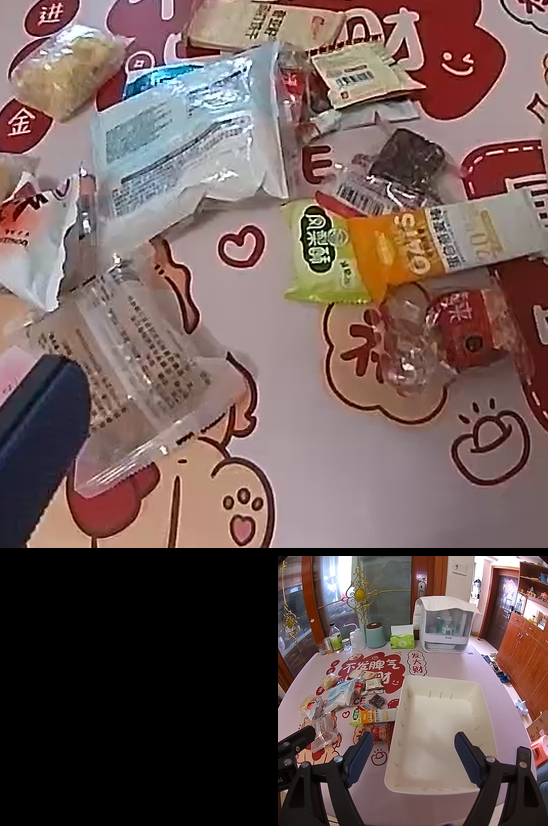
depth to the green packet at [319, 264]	363 millimetres.
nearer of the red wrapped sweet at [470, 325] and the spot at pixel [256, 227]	The red wrapped sweet at [470, 325].
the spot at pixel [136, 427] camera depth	311 millimetres.
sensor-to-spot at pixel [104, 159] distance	405 millimetres.
